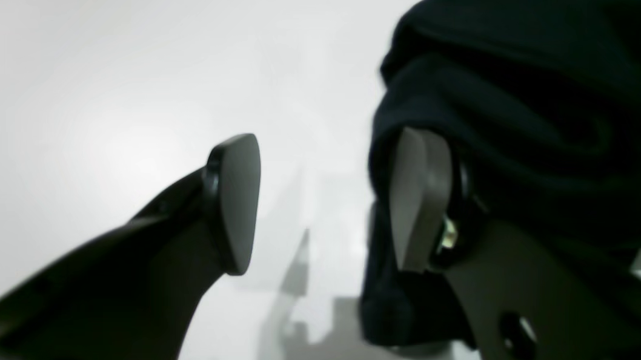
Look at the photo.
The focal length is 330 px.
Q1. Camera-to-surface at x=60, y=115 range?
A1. 34.4 centimeters

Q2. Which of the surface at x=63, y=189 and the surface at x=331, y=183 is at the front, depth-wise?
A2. the surface at x=331, y=183

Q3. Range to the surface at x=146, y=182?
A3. 29.8 centimeters

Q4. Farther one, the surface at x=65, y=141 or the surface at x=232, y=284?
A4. the surface at x=65, y=141

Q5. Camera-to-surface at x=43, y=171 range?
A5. 33.0 centimeters

